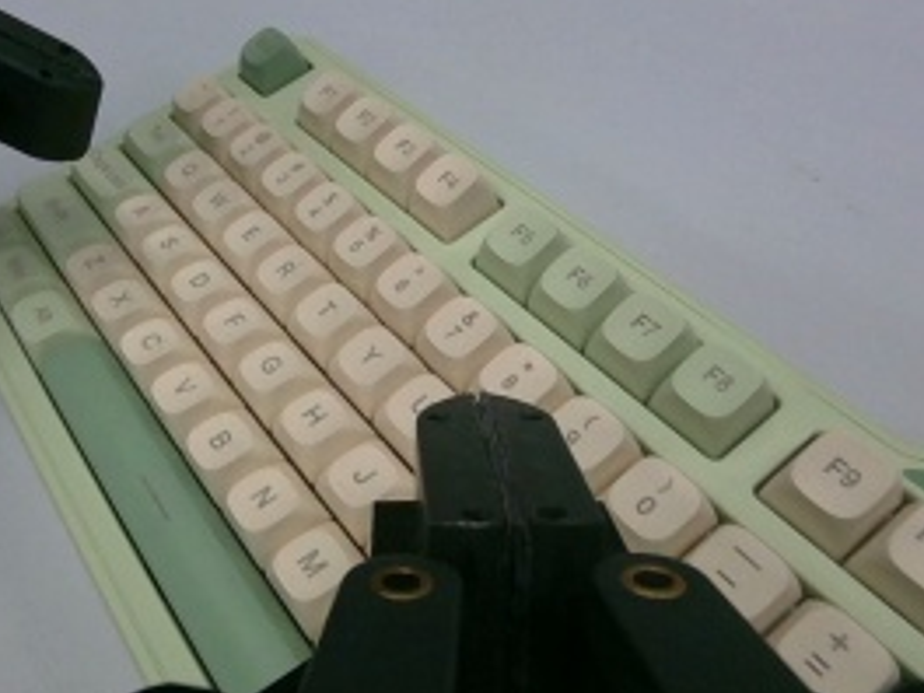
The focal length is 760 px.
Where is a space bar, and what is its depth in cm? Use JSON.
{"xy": [239, 628], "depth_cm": 14.4}
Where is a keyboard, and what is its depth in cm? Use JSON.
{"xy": [281, 271], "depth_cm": 19.4}
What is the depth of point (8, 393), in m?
0.195
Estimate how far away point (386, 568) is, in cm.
6.9
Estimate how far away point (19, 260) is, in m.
0.215
